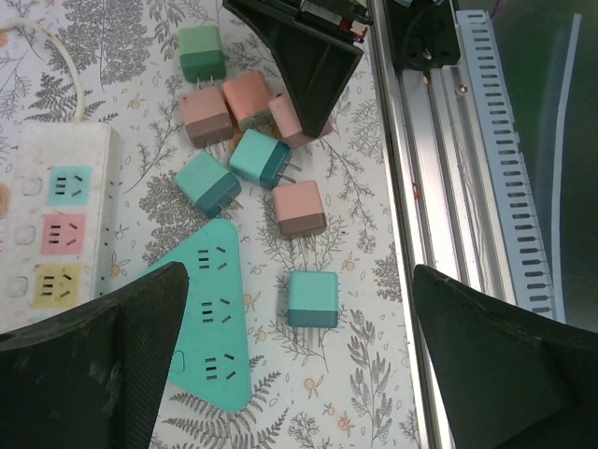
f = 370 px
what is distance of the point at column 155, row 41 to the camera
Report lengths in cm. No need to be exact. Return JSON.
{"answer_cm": 38}
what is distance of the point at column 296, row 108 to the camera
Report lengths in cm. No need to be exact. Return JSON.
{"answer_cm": 29}
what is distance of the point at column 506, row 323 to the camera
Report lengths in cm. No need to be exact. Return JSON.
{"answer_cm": 8}
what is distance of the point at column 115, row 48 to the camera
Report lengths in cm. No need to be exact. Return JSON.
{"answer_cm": 37}
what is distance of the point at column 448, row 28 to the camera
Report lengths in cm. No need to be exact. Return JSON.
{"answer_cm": 39}
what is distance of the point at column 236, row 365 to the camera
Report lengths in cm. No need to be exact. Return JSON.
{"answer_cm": 28}
